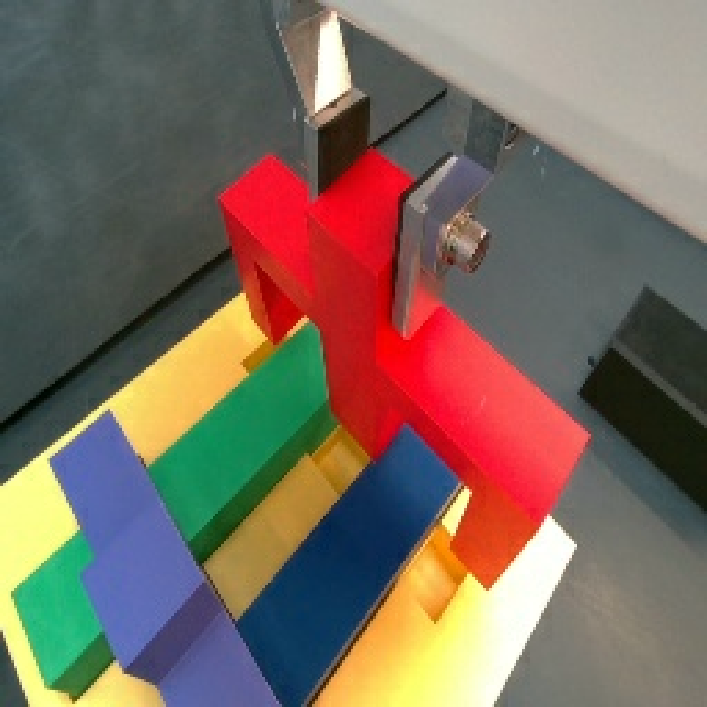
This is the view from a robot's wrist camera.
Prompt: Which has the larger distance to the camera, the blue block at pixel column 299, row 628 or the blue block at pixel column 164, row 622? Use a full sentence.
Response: Of the blue block at pixel column 299, row 628 and the blue block at pixel column 164, row 622, the more remote from the camera is the blue block at pixel column 299, row 628.

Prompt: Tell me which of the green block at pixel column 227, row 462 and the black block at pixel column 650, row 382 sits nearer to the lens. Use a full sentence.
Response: For the green block at pixel column 227, row 462 versus the black block at pixel column 650, row 382, closer to the camera is the green block.

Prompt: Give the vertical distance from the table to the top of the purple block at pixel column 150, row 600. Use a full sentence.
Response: Measured up from the table, the highest point of the purple block at pixel column 150, row 600 is at 12.8cm.

